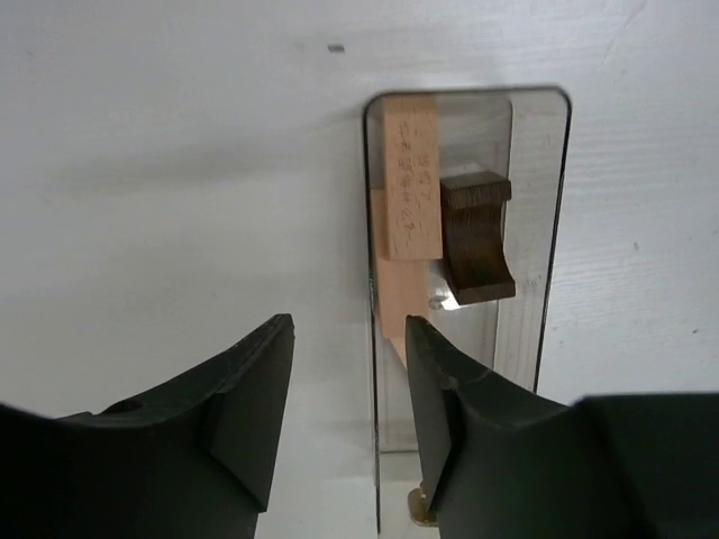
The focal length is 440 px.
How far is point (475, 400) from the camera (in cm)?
7.5
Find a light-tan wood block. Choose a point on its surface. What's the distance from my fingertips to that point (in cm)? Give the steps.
Where the fingertips would meet: at (345, 323), depth ≈ 14.9 cm
Light-tan wood block: at (410, 122), depth ≈ 19.3 cm
Ahead = object depth - fingertip depth = 19.3 - 14.9 = 4.4 cm
Right of the fingertips ≈ 2.7 cm
Down from the fingertips ≈ -8.3 cm
Distance = sqrt(ahead^2 + right^2 + down^2) = sqrt(4.4^2 + 2.7^2 + (-8.3)^2) = 9.8 cm
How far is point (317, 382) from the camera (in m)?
0.272
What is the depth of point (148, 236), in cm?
23.6
